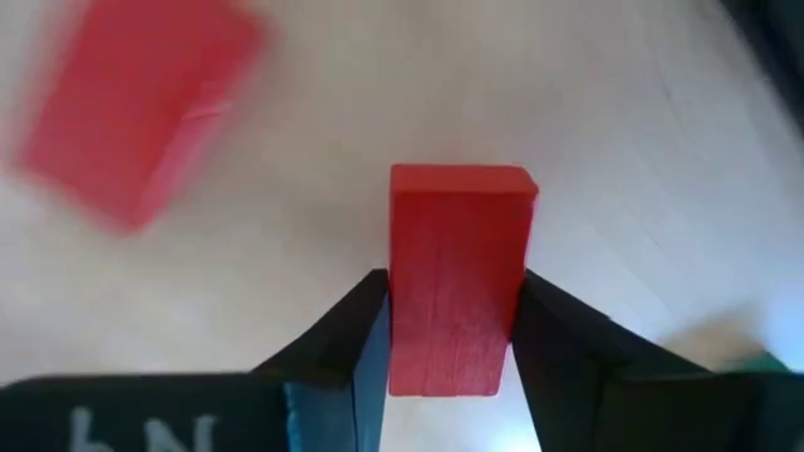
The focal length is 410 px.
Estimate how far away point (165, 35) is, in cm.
7.6
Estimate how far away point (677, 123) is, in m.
0.103
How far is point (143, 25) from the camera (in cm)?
7.6
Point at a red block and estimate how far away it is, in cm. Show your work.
Location: (457, 239)
Edge pixels: (388, 279), (521, 282)
Apparent span = √((521 − 388)² + (282 − 279)²) = 133 px
Actual span ≈ 2.9 cm
Depth = focal length × actual span / apparent span = 410 × 2.9 / 133 = 8.9 cm
